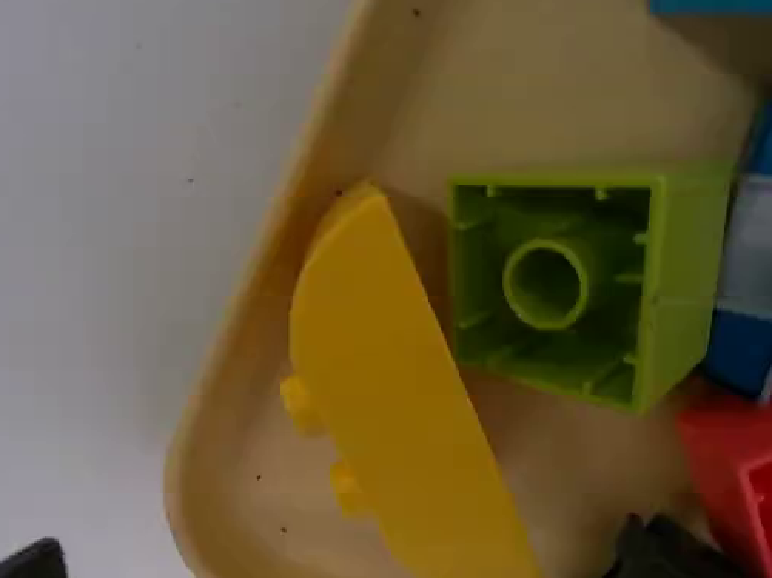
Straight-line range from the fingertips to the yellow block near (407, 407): 29 millimetres.
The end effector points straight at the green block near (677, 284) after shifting 45 millimetres right and 45 millimetres up.
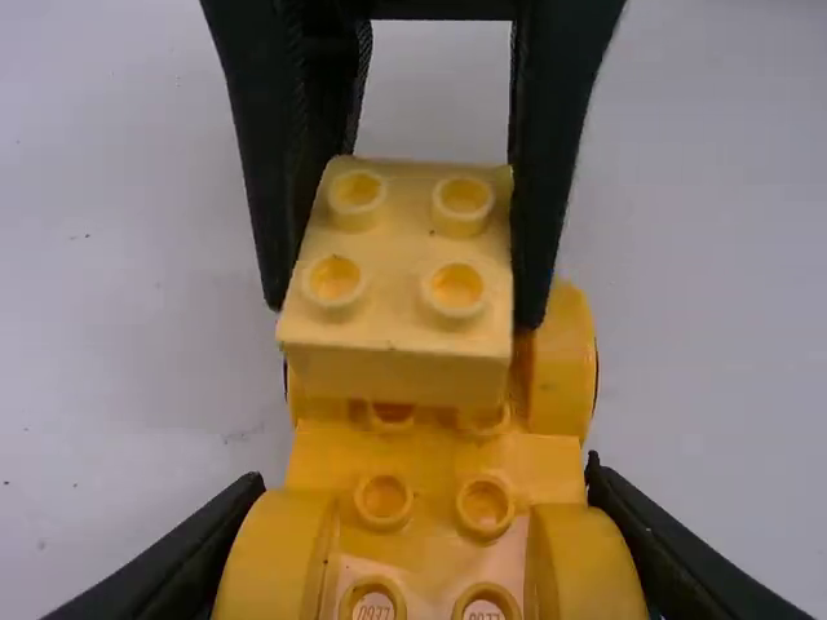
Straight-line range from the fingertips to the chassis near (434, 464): 13 millimetres.
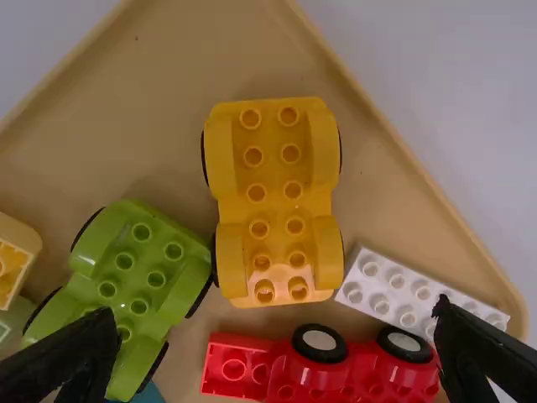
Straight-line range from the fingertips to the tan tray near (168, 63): 127 millimetres.
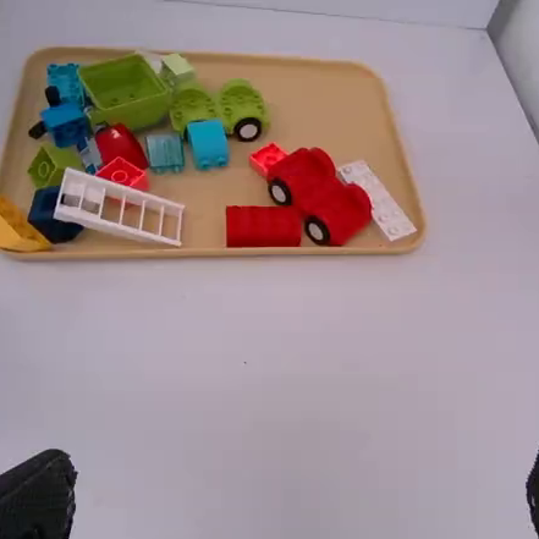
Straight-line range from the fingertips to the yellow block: 353 millimetres.
